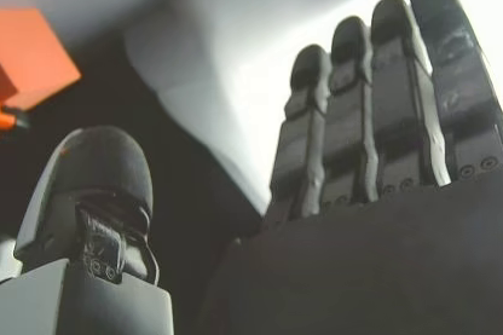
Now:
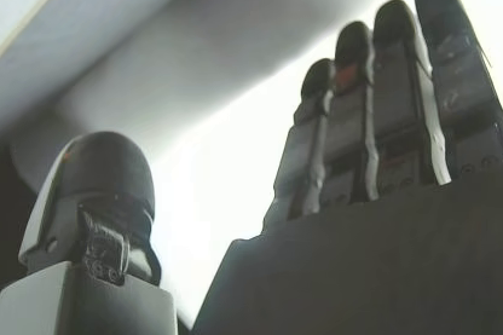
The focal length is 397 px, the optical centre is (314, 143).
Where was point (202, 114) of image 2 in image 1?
[319, 11]
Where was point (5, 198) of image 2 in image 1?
[114, 86]
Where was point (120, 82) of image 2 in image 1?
out of view
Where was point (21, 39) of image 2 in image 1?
out of view
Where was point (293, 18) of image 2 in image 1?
out of view
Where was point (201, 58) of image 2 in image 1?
out of view
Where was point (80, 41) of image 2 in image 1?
out of view
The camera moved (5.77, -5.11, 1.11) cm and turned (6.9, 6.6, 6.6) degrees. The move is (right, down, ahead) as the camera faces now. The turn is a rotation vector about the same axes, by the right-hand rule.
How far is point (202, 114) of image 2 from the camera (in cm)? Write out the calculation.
In image 1: (319, 11)
Lens distortion: small
With the camera's turn undone = (319, 11) rotated by (-6.9, -6.6, -6.6) degrees = (262, 64)
Shift in x = 262 - 202 = 60 px
Pixels from centre = 262 - 314 = -52 px
Depth = (focal length * move right - pixels from centre * move ahead) / shift = (397 * 5.77 - (-52) * 1.11) / 60 = (2290.69 - (-57.72)) / 60 = 2348.41 / 60 = 39.1 cm
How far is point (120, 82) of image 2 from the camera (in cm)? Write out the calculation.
In image 1: out of view, so can't triangulate
Estimated depth ~ 40.3 cm
